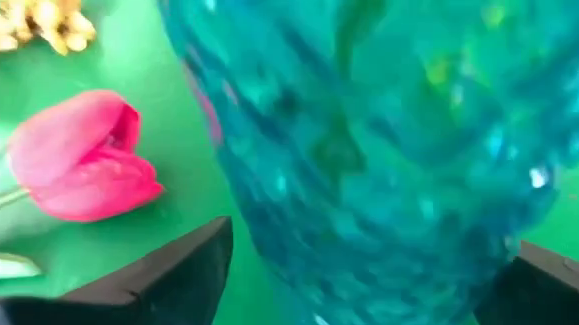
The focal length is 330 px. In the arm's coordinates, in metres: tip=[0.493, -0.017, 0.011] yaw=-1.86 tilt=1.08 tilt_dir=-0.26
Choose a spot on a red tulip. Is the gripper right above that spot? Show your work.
Red tulip: at (80, 158)
Where the gripper would land: (333, 247)
Offset right in the image ~ -0.088 m
Offset up in the image ~ 0.022 m
Image right, in the arm's axes = (cos(yaw), sin(yaw)) = (cos(-1.86), sin(-1.86)) = (-0.285, -0.958)
Image up, in the arm's axes = (-sin(yaw), cos(yaw)) = (0.958, -0.285)
Move = offset right * image right + offset up * image up = -0.088 * (-0.285, -0.958) + 0.022 * (0.958, -0.285) = (0.046, 0.078) m
Goal = tip + move = (0.493, -0.017) + (0.046, 0.078) = (0.539, 0.061) m
Length of the move = sqrt(0.046**2 + 0.078**2) = 0.091 m
Lined up (within 0.02 m)? 0.091 >= 0.02, so no
